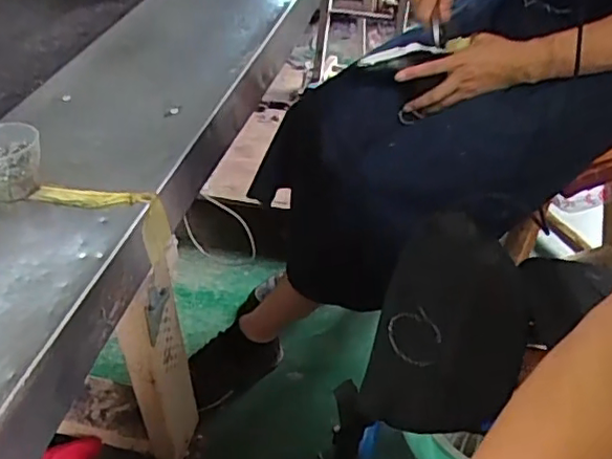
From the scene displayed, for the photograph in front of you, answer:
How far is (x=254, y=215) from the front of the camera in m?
1.39

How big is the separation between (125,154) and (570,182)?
29.28 inches

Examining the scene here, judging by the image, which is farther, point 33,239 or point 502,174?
point 502,174

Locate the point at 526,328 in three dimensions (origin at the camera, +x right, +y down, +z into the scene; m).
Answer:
(0.243, 0.109, 0.707)

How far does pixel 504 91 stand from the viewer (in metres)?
0.96

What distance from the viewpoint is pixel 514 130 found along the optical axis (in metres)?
0.93

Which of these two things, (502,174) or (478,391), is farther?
(502,174)

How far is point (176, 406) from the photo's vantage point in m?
1.00

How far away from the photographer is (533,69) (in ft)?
3.10

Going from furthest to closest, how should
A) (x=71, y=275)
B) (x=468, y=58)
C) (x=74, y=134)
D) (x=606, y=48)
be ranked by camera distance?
(x=468, y=58) > (x=606, y=48) > (x=74, y=134) > (x=71, y=275)

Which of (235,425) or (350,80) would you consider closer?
(350,80)

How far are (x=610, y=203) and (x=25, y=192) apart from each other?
1.00 metres

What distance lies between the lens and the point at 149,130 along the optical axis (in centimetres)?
62.1

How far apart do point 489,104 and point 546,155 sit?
0.390 feet

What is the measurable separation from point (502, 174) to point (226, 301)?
0.70 m

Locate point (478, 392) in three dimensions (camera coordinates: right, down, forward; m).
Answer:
(0.177, 0.168, 0.657)

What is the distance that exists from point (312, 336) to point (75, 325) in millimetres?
887

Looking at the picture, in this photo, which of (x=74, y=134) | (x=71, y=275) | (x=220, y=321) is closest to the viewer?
(x=71, y=275)

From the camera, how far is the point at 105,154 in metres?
0.60

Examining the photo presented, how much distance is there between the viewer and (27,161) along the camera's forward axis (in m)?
0.54

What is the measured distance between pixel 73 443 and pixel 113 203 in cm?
67.3

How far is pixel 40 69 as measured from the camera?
839 millimetres

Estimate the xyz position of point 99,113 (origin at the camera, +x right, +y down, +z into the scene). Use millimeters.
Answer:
(-214, -120, 640)
